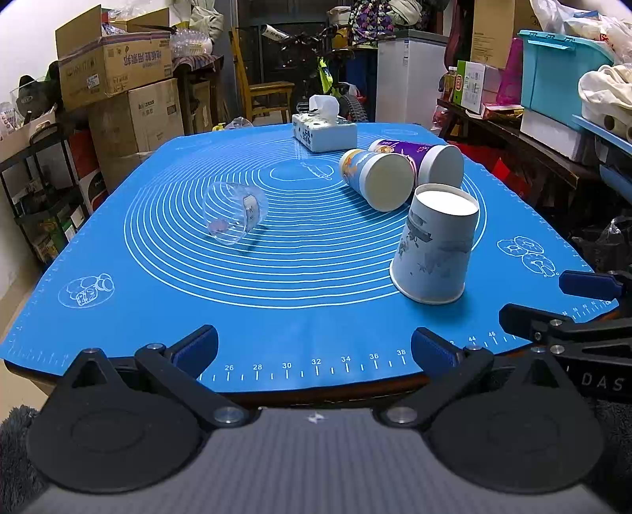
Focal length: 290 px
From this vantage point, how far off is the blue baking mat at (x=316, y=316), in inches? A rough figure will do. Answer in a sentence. It's about 9 inches away.
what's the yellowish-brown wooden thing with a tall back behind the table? a wooden chair
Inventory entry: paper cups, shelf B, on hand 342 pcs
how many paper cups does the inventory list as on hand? 342 pcs
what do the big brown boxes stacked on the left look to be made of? They look like they're made of cardboard.
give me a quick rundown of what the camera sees A table covered with a printed mat holds several cups and a tissue box, with black gripper parts in the foreground. Around it is a cluttered room with cardboard boxes on the left, storage bins on the right, and a wooden chair and a bike at the back.
